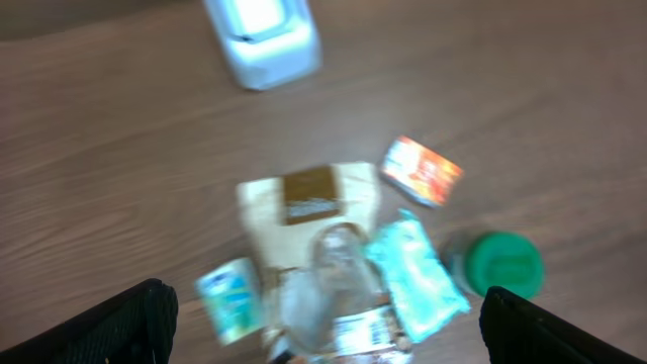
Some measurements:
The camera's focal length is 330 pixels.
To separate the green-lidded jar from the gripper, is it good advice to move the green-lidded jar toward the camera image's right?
yes
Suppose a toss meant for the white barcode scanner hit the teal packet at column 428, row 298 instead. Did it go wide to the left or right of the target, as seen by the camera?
right
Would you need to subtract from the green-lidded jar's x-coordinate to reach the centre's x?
yes
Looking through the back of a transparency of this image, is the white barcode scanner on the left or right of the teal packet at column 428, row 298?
right
